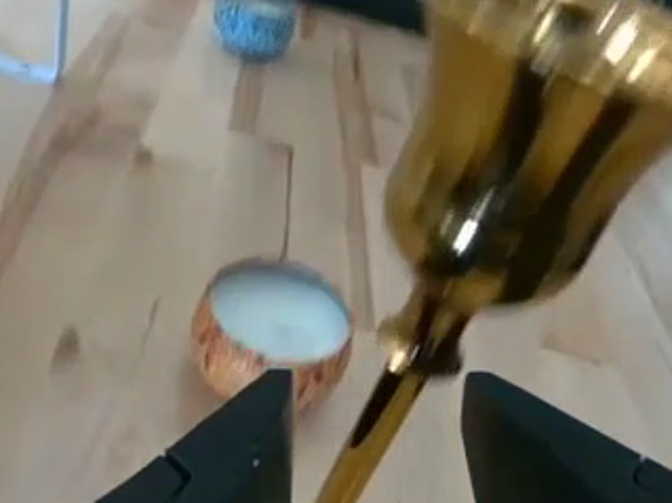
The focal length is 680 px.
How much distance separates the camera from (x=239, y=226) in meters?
0.31

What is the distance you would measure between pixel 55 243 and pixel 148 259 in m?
0.04

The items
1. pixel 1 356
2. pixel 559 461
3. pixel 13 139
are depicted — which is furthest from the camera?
pixel 13 139

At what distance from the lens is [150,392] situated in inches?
9.24

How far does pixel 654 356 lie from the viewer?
34.1cm

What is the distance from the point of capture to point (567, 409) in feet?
0.97

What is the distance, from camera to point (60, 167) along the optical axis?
30.2 centimetres

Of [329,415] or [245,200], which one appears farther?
[245,200]

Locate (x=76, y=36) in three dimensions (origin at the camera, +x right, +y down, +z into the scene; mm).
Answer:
(-148, -122, 388)

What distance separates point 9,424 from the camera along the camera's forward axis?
0.688ft

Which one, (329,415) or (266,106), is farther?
(266,106)

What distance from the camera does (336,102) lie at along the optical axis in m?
0.42

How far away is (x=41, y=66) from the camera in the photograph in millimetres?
353

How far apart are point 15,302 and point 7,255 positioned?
2.4 centimetres

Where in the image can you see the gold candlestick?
(536, 148)

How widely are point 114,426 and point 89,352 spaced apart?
0.102 feet

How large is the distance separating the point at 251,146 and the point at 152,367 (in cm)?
15.4

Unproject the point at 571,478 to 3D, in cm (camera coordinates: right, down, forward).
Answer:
(2.4, 2.3, 6.9)
